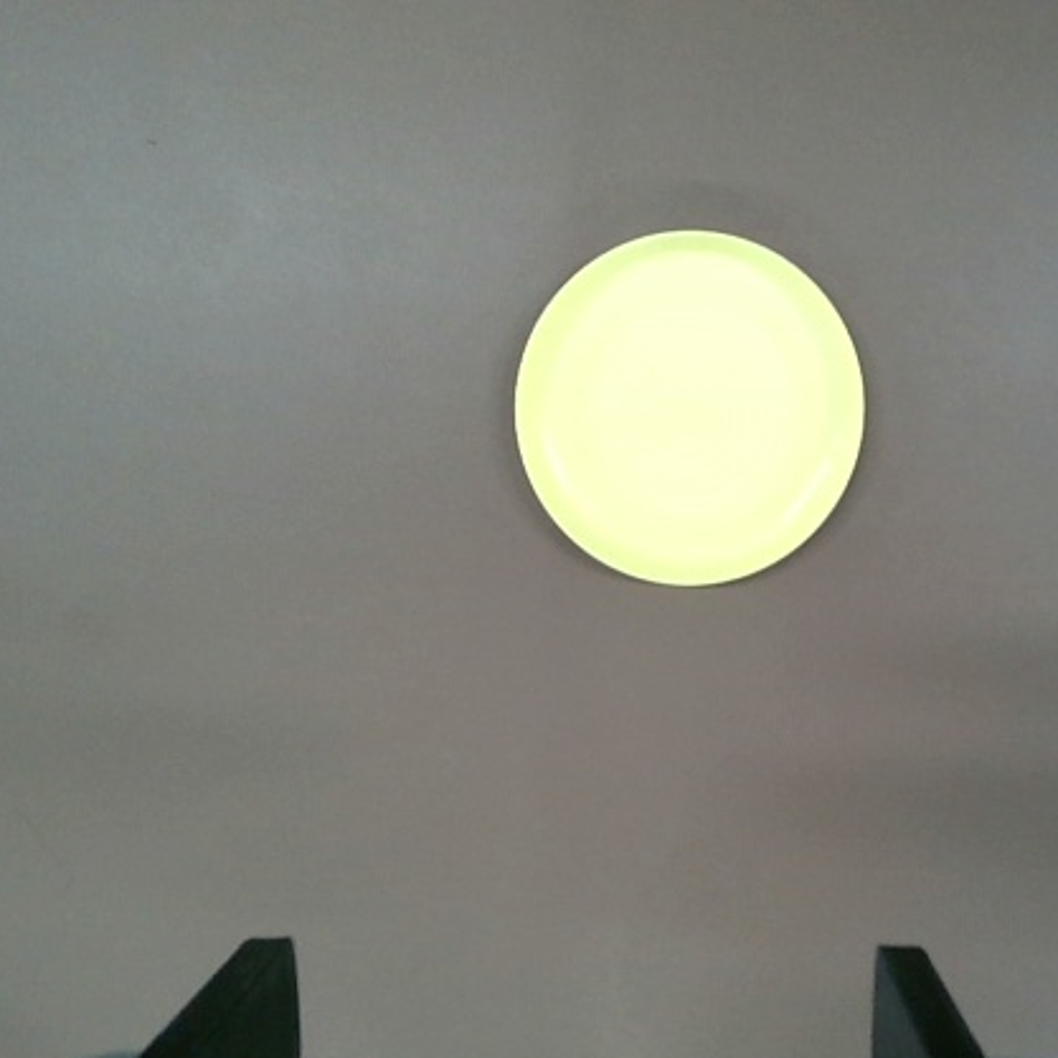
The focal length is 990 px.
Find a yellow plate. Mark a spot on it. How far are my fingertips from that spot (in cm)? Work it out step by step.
Where the fingertips would meet: at (596, 970), depth ≈ 16.4 cm
Yellow plate: at (693, 409), depth ≈ 53.0 cm
Forward = object depth - fingertip depth = 53.0 - 16.4 = 36.6 cm
Right of the fingertips ≈ 2.8 cm
Down from the fingertips ≈ -16.9 cm
Distance = √(forward² + right² + down²) = √(36.6² + 2.8² + (-16.9)²) = 40.4 cm
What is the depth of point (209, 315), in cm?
52.7
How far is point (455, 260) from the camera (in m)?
0.519
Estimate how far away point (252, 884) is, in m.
0.597
